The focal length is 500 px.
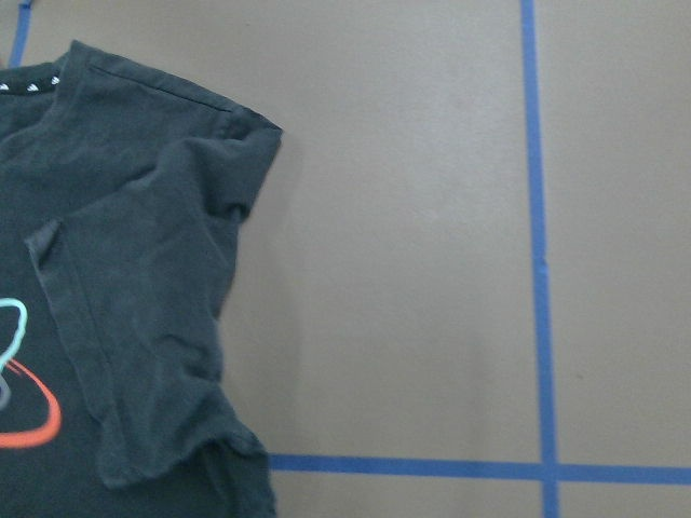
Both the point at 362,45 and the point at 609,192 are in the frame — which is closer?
the point at 609,192

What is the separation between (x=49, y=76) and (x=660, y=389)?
487 mm

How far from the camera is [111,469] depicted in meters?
0.30

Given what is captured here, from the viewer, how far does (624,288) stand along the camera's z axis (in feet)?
1.06

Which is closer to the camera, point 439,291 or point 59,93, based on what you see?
point 439,291

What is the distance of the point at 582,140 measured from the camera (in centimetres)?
35.2

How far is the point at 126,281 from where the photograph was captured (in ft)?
1.11

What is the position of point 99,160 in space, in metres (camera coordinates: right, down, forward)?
(-0.181, -0.071, 0.366)

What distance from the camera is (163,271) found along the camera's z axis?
32.1 centimetres

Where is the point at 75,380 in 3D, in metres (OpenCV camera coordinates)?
(-0.176, 0.080, 0.322)

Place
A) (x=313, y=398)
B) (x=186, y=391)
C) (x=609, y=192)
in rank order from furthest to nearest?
(x=609, y=192) > (x=313, y=398) > (x=186, y=391)

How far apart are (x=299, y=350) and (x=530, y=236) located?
6.77 inches

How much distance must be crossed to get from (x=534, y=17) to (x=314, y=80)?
0.17 meters

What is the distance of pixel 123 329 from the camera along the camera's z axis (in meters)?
0.33

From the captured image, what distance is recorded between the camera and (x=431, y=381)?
31.6 cm

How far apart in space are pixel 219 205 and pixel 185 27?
16.5 cm

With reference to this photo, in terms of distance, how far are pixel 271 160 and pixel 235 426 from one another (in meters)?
0.18

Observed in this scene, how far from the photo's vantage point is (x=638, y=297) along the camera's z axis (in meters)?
0.32

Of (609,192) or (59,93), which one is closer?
(609,192)

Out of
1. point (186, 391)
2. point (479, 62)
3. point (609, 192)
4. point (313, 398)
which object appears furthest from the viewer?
point (479, 62)

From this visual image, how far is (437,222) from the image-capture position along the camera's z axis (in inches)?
13.48

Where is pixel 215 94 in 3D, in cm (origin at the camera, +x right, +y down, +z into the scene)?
(-9.9, -12.2, 37.4)

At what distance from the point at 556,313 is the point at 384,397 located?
0.12 meters
